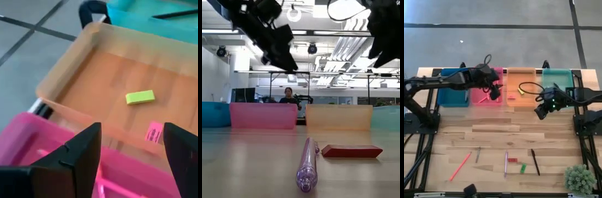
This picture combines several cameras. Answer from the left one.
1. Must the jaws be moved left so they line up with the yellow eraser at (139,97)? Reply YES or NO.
NO.
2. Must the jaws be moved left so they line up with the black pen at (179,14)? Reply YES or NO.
NO.
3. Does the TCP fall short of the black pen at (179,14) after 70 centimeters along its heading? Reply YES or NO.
NO.
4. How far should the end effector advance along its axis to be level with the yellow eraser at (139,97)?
19.7 centimeters along the approach axis.
